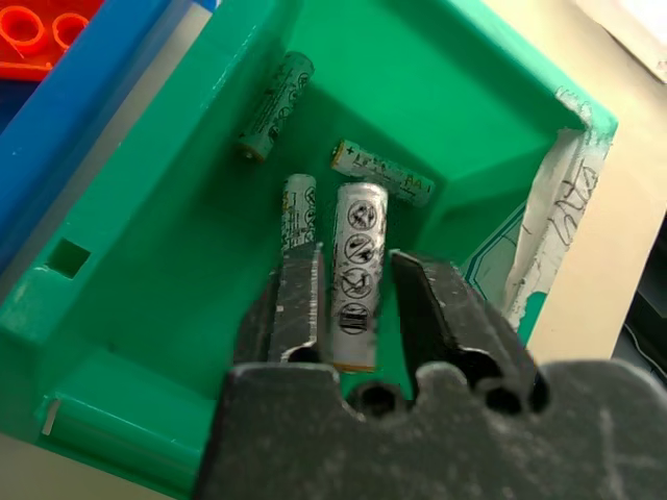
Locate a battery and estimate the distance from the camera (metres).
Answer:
(357, 273), 0.124 metres

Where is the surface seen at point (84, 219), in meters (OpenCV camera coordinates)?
(-0.052, -0.006, 0.086)

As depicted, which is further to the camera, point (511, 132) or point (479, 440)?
point (511, 132)

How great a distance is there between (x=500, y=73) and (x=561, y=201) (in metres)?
0.045

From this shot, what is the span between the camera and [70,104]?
10.4cm

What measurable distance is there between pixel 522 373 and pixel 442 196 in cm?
14.7

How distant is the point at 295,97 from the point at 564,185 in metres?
0.109

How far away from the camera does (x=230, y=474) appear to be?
4.8 cm

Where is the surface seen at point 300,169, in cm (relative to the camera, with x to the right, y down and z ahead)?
(-1.2, -3.6, 18.7)

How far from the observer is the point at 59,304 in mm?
83

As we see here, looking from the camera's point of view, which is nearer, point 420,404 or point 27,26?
point 420,404

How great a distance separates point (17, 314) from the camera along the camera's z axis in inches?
3.16

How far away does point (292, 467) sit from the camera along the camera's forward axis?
49 millimetres

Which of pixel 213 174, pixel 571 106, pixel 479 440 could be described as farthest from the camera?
pixel 213 174

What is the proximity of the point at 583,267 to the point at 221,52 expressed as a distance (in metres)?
0.238

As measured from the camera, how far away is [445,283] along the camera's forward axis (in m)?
0.082

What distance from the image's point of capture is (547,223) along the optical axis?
0.130 m

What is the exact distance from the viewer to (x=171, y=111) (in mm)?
96

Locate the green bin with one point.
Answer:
[156, 240]
